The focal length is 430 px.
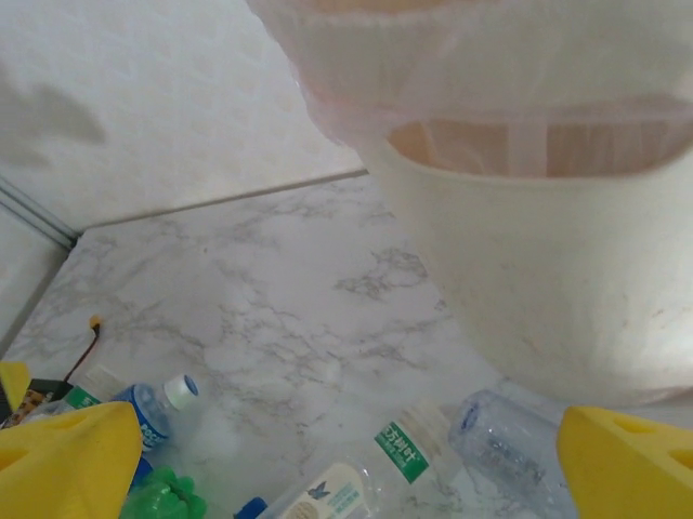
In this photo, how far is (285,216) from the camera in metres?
0.564

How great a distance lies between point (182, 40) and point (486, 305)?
0.415 m

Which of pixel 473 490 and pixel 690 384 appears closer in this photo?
pixel 690 384

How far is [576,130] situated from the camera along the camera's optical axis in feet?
0.354

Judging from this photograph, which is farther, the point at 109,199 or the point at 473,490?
the point at 109,199

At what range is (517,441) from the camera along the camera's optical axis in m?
0.291

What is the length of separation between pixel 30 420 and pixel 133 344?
0.451 feet

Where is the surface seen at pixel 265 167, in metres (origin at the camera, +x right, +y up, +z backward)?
(-0.110, 0.131, -0.581)

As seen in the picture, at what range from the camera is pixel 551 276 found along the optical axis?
0.544 feet

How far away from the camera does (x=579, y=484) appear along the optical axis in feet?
0.283

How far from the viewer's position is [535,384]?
0.991 ft

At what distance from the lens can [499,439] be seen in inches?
11.41

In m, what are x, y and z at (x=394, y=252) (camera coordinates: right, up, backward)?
(0.051, 0.011, -0.454)

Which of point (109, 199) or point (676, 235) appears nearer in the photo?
point (676, 235)

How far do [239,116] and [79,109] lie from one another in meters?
0.219

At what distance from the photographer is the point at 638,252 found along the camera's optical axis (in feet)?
0.456

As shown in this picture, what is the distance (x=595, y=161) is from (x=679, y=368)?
0.599ft

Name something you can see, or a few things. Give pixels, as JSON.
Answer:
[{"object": "clear bottle", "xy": [509, 438]}]
